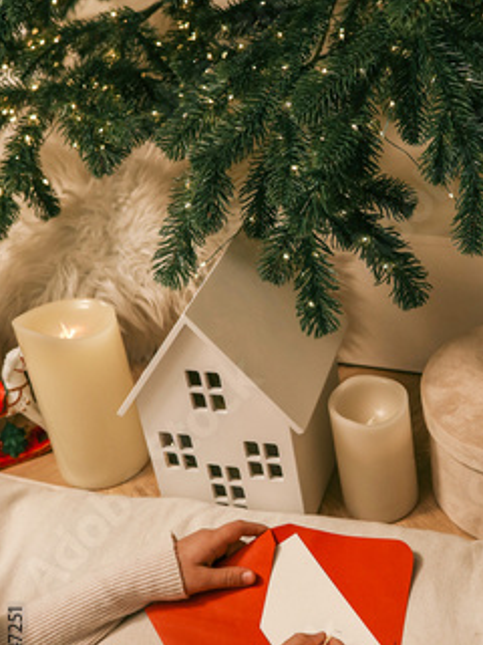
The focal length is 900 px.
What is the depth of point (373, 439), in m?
1.18
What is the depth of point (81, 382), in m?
1.24
